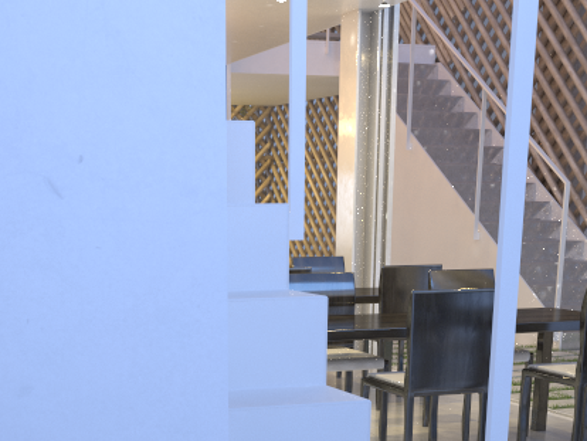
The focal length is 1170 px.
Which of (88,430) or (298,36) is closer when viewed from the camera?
(88,430)

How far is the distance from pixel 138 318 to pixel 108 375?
2cm

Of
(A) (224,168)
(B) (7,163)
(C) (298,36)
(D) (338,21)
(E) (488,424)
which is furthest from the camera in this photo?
(D) (338,21)

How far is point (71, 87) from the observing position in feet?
1.25

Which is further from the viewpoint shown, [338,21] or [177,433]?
[338,21]

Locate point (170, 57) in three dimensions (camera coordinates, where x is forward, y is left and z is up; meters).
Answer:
(0.39, 0.04, 0.05)

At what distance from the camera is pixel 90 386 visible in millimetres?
383

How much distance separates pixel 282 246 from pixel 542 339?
1945 millimetres

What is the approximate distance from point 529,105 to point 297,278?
84.1 inches

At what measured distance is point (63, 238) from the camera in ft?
1.25

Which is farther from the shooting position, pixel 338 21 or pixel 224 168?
pixel 338 21

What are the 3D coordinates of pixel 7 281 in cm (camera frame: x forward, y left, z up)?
(37, 9, -2)

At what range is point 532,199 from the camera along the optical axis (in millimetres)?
6055

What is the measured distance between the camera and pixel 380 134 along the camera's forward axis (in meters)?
4.55

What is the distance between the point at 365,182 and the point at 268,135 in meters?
4.11

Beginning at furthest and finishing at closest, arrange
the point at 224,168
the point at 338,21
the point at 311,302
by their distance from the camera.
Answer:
the point at 338,21
the point at 311,302
the point at 224,168

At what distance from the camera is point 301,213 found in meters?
1.38

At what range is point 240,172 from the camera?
1451 millimetres

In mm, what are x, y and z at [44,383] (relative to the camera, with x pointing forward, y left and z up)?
(377, 80, -51)

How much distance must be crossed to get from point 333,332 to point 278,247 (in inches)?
49.7

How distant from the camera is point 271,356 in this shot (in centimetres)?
123

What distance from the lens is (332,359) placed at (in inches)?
113

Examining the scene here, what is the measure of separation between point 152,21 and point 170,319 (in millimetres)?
89
